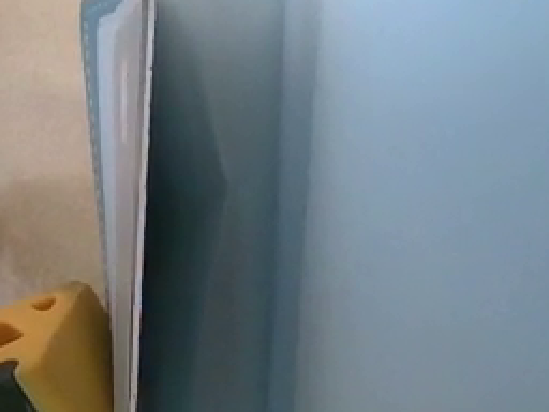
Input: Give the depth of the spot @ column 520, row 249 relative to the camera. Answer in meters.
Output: 0.090 m
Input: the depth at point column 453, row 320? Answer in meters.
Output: 0.097 m
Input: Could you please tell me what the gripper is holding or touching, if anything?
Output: Can't tell from this view
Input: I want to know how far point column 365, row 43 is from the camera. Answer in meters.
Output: 0.100 m
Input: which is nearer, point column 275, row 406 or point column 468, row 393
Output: point column 468, row 393
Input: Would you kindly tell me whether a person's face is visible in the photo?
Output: No
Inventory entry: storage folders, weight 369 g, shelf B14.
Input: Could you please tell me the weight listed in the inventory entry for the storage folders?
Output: The listed weight is 369 g.
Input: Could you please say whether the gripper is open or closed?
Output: It isn't possible to tell from this photo, as a pair of gripper jaws can't be clearly seen.
